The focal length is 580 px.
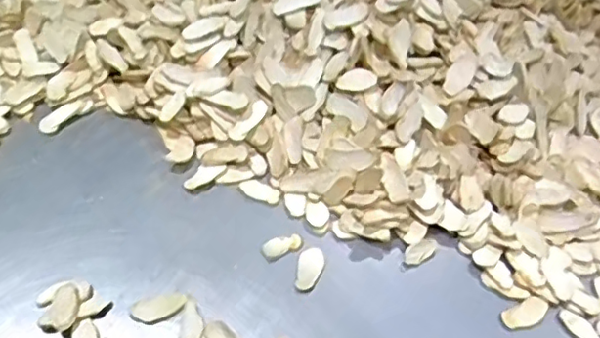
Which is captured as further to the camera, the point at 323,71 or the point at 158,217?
the point at 323,71

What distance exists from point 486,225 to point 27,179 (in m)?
0.389

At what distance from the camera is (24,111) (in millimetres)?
540

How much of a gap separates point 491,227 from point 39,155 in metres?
0.393

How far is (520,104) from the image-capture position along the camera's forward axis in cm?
52.2

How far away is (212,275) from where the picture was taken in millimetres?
458

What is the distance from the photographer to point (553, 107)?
527 millimetres

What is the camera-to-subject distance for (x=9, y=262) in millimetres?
452

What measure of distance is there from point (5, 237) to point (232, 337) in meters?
0.202

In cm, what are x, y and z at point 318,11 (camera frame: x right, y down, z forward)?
(1.7, -14.7, 54.1)

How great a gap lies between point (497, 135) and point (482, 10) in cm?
16.6

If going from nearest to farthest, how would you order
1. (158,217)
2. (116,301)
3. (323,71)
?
1. (116,301)
2. (158,217)
3. (323,71)

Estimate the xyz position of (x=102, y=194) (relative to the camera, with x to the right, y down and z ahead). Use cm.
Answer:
(-16.8, 2.2, 49.2)

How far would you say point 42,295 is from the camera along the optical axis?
1.415 feet

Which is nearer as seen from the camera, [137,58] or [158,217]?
[158,217]

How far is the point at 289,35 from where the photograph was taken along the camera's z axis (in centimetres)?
54.9

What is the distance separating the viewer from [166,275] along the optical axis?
45.3cm

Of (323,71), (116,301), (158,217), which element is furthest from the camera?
(323,71)

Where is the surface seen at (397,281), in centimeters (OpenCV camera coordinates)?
(7.8, 9.0, 46.4)

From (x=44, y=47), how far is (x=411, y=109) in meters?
0.353

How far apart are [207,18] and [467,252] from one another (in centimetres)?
32.3

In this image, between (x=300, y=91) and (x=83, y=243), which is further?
(x=300, y=91)

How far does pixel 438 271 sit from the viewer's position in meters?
0.469
